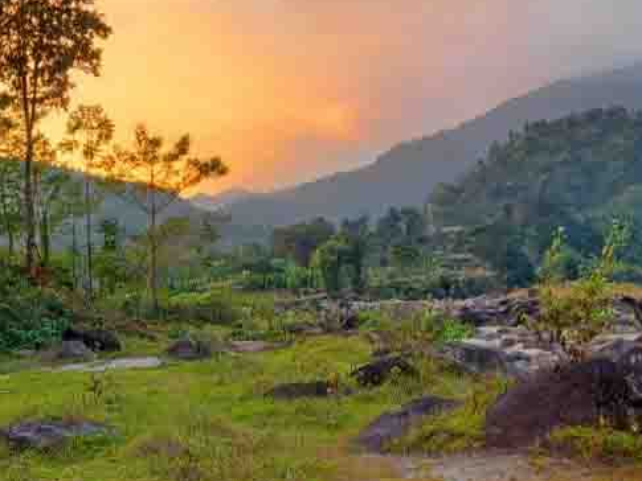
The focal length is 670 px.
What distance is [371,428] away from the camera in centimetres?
1023

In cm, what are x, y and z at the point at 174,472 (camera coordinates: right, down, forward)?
(-169, 266, 763)

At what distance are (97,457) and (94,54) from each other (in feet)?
83.1

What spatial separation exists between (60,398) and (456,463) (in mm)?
7623

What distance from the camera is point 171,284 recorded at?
63635mm

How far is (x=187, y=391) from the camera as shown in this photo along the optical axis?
1399cm

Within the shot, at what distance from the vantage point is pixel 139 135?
35.0m

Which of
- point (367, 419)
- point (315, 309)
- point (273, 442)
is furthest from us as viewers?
point (315, 309)

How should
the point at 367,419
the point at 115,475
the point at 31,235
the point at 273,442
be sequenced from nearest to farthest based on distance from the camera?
1. the point at 115,475
2. the point at 273,442
3. the point at 367,419
4. the point at 31,235

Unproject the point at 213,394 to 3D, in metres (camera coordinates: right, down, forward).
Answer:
(-2.17, 3.11, 13.46)

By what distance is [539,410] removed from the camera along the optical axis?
9104 mm

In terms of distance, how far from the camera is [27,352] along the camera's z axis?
21.0 metres

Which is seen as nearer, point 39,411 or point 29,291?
point 39,411

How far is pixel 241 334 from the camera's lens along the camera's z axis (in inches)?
1208

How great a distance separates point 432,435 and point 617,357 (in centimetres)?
269

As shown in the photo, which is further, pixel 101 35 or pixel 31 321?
pixel 101 35

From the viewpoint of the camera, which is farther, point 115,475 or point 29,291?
point 29,291

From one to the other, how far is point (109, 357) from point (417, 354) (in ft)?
33.9

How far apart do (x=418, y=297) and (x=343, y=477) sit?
2861 inches

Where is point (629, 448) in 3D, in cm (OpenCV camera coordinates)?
(343, 233, 802)

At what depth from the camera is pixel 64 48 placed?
94.5 feet

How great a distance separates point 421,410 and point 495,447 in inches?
86.0

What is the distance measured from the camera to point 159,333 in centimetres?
2911
